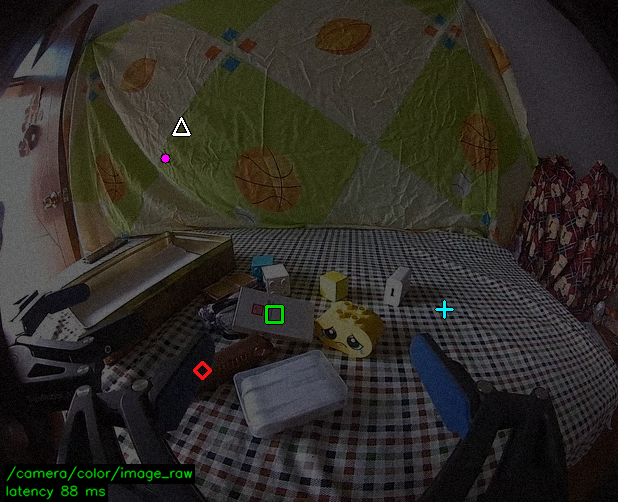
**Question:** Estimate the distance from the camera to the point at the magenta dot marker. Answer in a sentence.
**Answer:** The distance between the lens and the point at the magenta dot marker is 19.3 in.

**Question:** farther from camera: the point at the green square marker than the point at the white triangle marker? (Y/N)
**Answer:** N

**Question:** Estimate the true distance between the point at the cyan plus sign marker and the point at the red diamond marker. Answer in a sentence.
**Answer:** The 3D distance between the point at the cyan plus sign marker and the point at the red diamond marker comes to 11.6 in.

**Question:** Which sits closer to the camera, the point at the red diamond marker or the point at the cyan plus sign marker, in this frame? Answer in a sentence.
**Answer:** Between the point at the cyan plus sign marker and the point at the red diamond marker, the nearer to the camera turns out to be the point at the red diamond marker.

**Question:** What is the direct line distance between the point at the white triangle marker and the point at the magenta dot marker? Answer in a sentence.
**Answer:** The distance of the point at the white triangle marker from the point at the magenta dot marker is about 3.8 in.

